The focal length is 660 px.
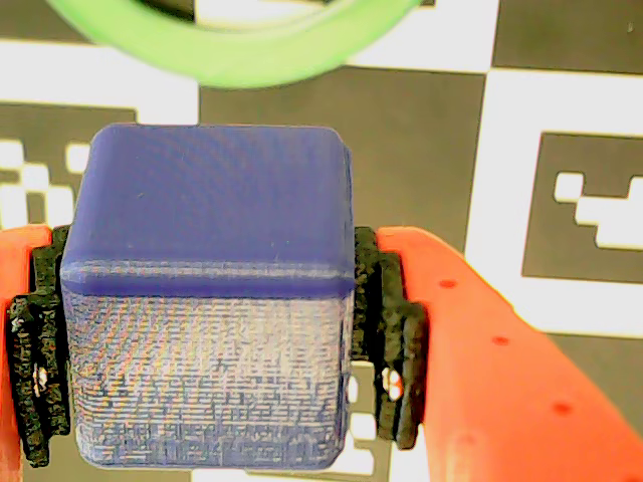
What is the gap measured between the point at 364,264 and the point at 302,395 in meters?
0.027

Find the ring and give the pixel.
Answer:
[231,60]

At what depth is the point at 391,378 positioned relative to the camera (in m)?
0.106

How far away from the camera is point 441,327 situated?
0.101 metres

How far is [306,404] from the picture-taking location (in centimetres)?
11.0

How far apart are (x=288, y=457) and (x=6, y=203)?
0.645 ft

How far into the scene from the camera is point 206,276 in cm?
10.2

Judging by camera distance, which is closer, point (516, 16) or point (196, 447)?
point (196, 447)

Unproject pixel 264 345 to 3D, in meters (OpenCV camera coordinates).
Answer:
(-0.013, 0.018, 0.107)

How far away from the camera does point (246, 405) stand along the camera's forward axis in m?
0.110

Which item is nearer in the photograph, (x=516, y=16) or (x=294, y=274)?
(x=294, y=274)

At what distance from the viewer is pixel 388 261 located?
120 millimetres

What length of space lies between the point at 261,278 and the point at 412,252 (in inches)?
1.34

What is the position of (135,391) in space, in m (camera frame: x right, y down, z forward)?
(-0.035, 0.026, 0.107)

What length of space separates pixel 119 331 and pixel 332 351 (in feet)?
0.113

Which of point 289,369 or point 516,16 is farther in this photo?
point 516,16

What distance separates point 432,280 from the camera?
0.374 ft

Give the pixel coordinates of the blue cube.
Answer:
(206, 291)

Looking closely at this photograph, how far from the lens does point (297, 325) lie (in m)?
0.106
